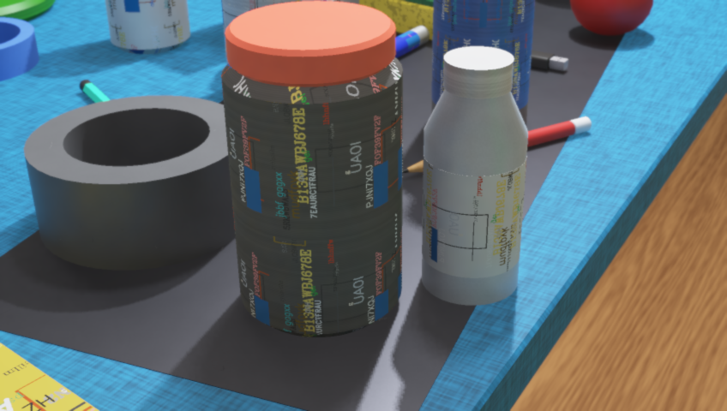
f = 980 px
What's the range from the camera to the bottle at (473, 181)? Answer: around 42.4 cm
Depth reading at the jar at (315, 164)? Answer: around 38.7 cm
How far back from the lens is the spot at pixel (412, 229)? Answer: around 51.8 cm
